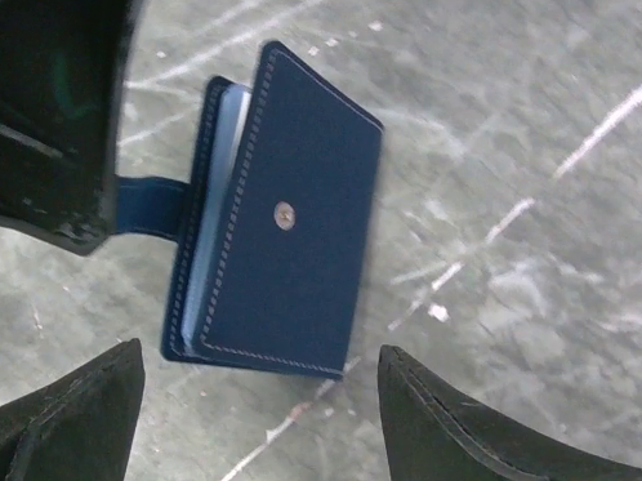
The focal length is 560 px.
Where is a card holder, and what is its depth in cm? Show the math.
Pixel: (267, 271)
Edge pixels: (221, 365), (268, 43)
Apparent span = sqrt((268 - 221)^2 + (365 - 43)^2) = 325 px
Physical span: about 10.4 cm
Depth = focal length * physical span / apparent span = 560 * 10.4 / 325 = 17.9 cm
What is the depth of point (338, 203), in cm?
21.2
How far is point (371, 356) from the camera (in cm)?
23.0
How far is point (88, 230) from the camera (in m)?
0.158
